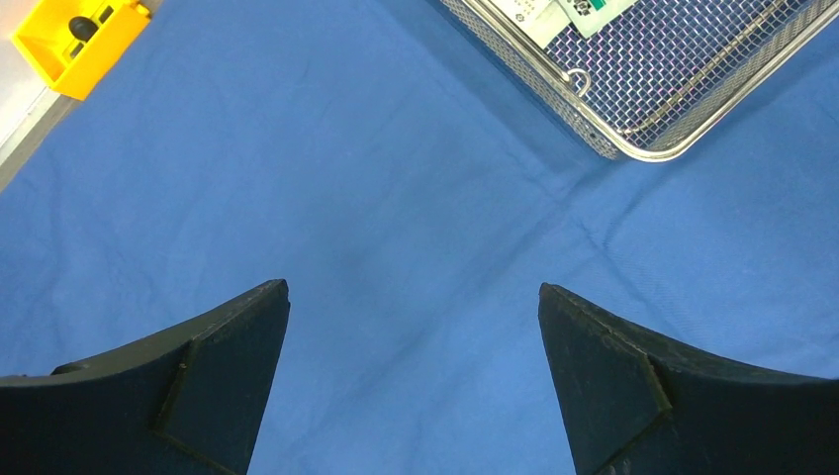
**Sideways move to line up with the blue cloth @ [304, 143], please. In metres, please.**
0.091 metres to the left.

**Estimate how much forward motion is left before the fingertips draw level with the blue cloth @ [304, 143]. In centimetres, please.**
Approx. 20.2 centimetres.

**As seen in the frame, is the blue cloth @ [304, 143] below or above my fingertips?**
Above.

